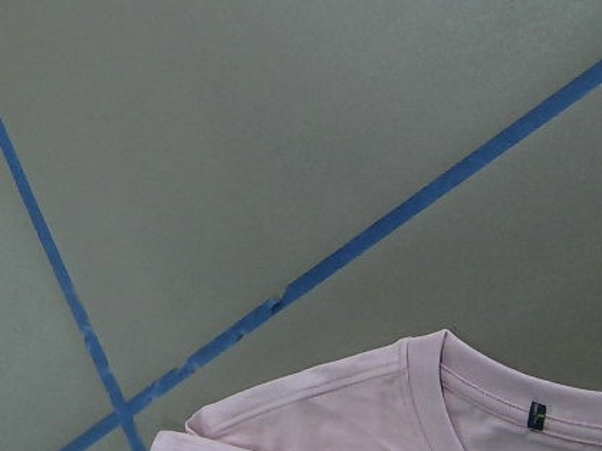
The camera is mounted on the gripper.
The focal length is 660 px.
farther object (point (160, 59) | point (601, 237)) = point (160, 59)
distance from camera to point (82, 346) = 449 mm
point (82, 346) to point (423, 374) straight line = 233 mm
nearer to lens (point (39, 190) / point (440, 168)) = point (440, 168)
